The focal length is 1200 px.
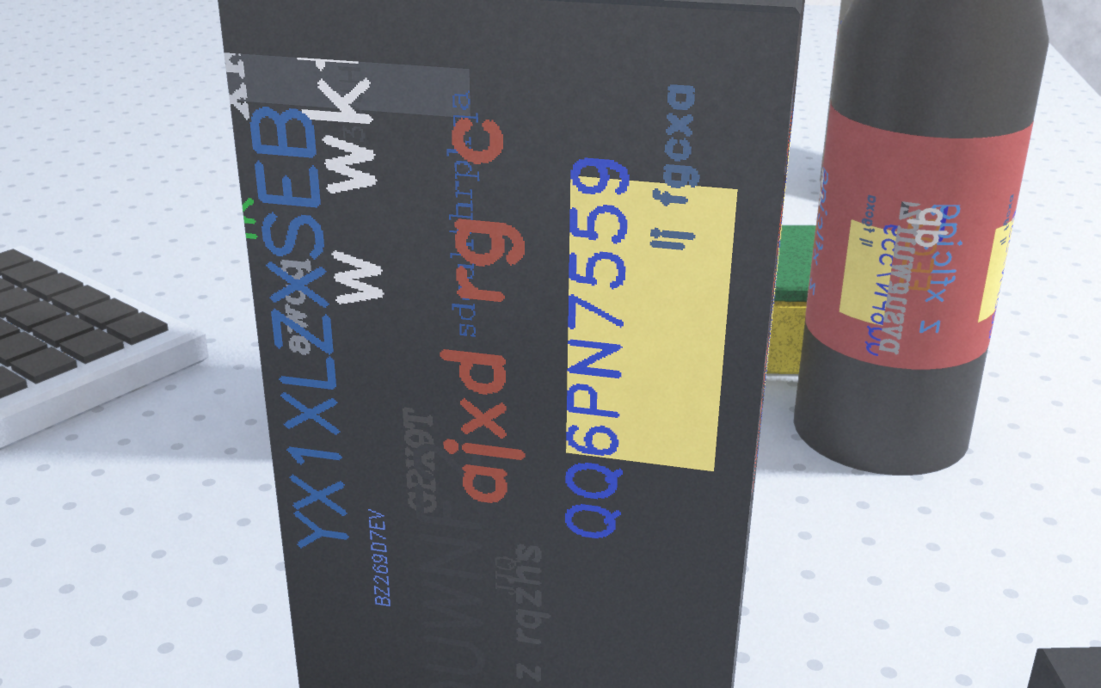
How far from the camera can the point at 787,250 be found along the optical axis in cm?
46.8

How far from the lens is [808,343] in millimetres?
402

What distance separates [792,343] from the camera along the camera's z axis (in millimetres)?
448

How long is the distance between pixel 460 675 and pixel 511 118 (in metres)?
0.12

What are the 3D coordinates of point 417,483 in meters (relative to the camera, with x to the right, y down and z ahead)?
(-0.025, 0.026, 0.224)

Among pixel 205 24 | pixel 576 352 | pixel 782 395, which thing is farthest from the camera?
pixel 205 24

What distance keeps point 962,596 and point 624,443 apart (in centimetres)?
17.6

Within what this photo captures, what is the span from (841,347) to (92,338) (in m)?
0.27

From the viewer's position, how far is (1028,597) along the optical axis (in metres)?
0.34

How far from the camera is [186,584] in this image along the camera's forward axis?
1.126 feet

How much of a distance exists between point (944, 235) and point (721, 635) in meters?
0.18

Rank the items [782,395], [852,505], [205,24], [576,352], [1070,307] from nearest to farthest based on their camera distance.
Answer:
[576,352], [852,505], [782,395], [1070,307], [205,24]

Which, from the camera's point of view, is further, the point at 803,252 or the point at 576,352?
the point at 803,252

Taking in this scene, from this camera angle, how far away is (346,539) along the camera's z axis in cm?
23.4

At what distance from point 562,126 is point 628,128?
0.01 m

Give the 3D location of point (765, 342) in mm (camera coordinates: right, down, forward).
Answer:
(35, 0, 195)

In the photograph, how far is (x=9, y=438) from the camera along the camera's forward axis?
0.40 metres

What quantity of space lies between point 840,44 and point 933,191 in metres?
0.05

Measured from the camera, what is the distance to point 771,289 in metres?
0.19

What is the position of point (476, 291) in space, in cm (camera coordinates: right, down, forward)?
(-1.2, -0.9, 20.2)

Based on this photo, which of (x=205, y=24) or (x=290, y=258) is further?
(x=205, y=24)

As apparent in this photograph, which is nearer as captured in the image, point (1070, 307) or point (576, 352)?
point (576, 352)

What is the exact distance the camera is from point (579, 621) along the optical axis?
230mm
